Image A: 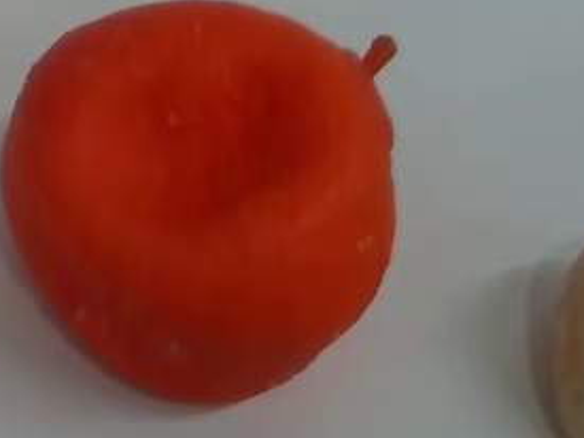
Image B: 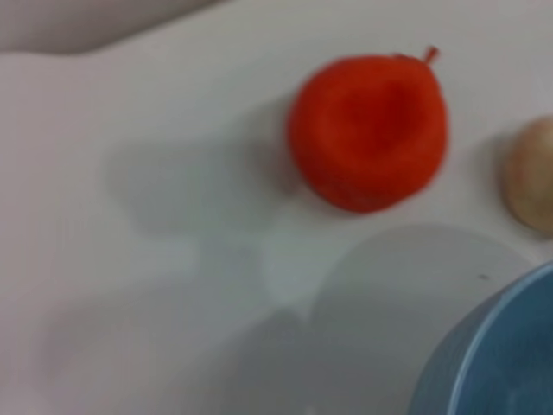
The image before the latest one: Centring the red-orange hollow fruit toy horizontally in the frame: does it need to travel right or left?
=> right
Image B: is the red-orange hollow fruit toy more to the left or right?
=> right
